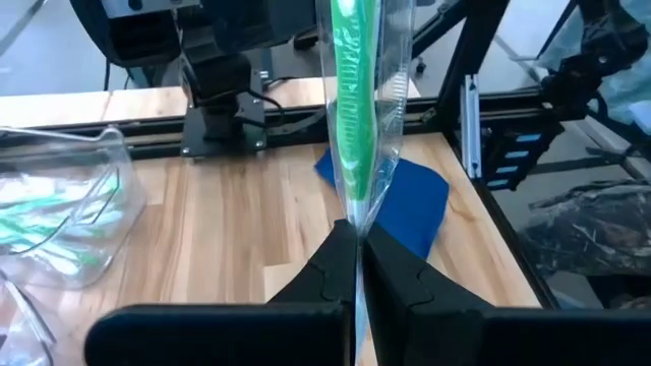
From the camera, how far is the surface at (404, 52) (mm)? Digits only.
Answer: 103
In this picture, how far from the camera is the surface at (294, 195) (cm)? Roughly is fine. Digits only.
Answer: 47
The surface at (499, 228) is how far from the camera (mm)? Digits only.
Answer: 452
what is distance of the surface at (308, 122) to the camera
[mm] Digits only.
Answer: 523
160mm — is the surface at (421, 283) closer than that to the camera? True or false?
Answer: true
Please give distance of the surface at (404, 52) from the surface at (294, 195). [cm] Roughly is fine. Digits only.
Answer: 38
